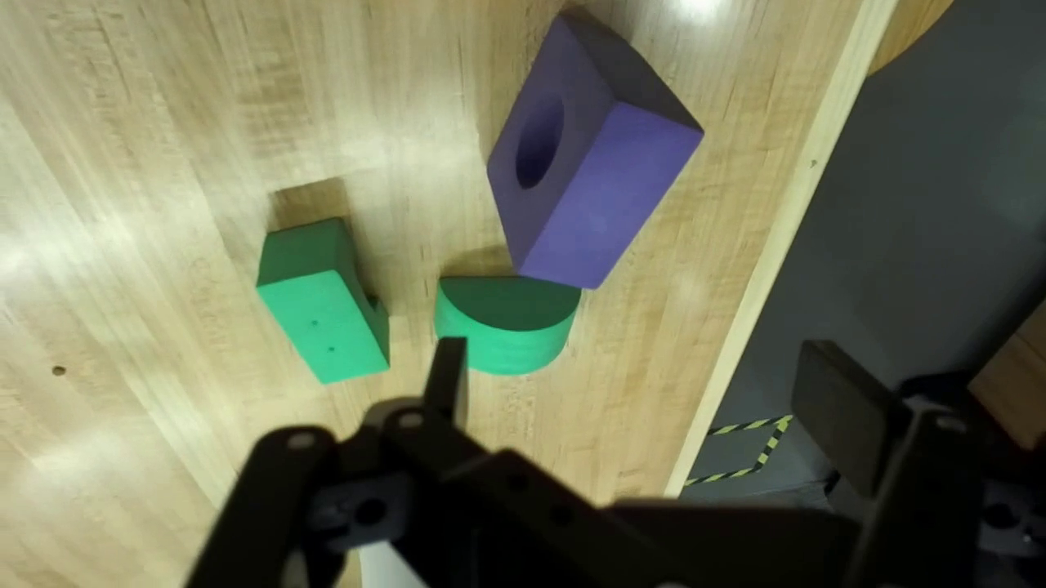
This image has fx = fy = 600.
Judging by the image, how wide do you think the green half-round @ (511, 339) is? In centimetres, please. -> roughly 7.4 cm
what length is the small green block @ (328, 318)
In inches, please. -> roughly 3.2 in
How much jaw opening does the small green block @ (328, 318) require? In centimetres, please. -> roughly 4.0 cm
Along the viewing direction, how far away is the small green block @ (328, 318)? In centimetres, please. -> roughly 27.7 cm
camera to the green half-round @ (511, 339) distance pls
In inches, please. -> roughly 12.0 in
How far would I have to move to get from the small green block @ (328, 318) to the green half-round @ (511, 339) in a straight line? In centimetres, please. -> roughly 8.9 cm
